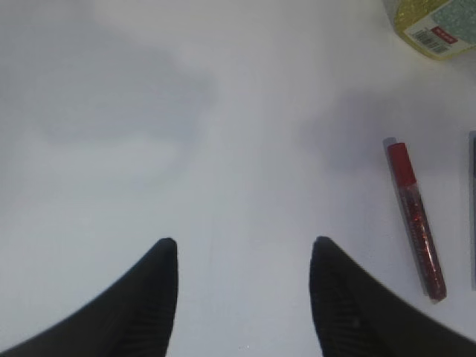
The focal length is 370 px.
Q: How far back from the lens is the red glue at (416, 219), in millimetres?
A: roughly 282 millimetres
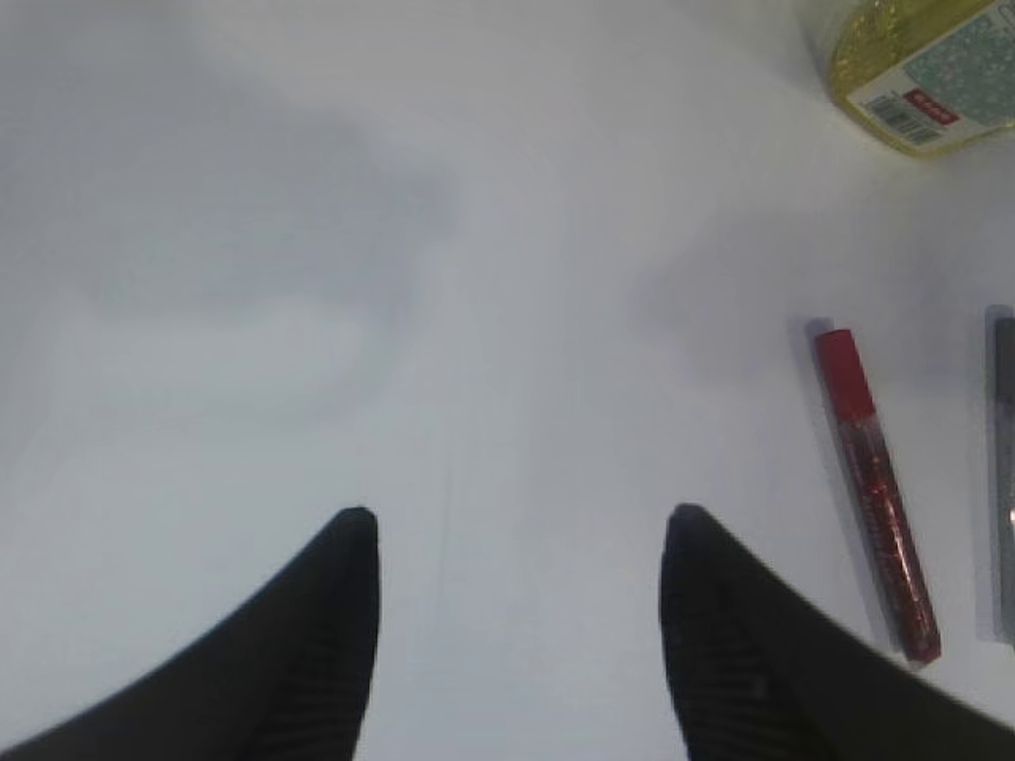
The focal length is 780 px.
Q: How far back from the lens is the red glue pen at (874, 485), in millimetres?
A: roughly 285 millimetres
